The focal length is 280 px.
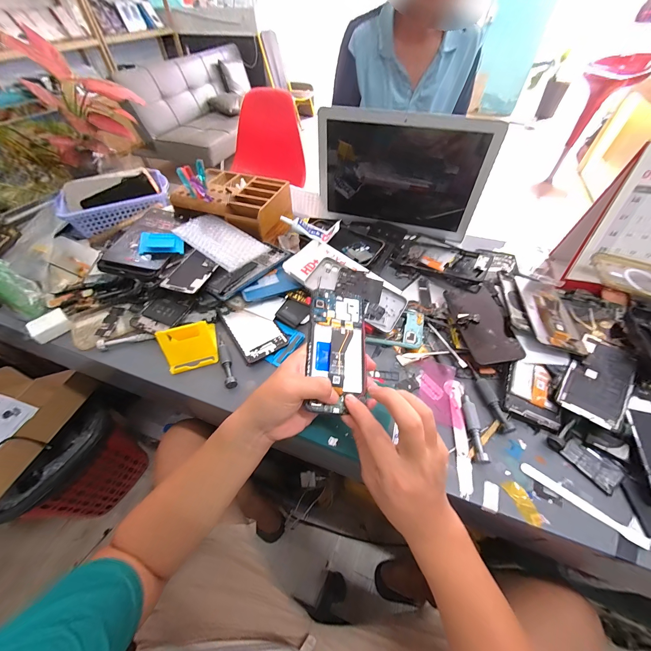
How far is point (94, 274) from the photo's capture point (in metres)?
0.52

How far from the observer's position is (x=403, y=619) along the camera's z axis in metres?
0.47

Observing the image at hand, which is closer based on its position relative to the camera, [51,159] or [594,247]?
[594,247]

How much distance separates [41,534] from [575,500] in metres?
1.45

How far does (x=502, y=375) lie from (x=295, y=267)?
0.37m

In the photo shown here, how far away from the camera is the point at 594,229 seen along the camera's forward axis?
44.7 cm

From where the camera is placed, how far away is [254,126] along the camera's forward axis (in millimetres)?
1401

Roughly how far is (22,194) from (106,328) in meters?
0.62

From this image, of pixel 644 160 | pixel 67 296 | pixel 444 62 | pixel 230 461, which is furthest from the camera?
pixel 444 62

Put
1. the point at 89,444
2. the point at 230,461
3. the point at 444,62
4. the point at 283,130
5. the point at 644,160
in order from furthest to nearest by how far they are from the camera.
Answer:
the point at 283,130
the point at 444,62
the point at 89,444
the point at 644,160
the point at 230,461

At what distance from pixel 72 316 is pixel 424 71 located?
1.08 meters

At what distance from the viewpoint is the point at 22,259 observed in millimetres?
535

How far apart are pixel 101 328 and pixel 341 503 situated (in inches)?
32.79

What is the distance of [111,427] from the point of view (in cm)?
74.7

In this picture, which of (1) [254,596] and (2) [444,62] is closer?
(1) [254,596]

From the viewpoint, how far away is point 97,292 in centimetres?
50.9

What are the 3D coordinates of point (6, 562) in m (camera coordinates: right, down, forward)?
(-1.000, 0.743, 0.882)

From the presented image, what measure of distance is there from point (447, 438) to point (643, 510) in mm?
202

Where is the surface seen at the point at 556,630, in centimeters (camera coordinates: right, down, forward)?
(32.0, 42.2, 38.9)

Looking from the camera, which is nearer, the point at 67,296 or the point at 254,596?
the point at 254,596

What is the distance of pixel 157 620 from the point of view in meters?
0.41

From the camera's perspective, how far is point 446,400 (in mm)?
391

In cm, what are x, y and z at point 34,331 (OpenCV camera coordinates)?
(-47.9, 0.9, 46.3)
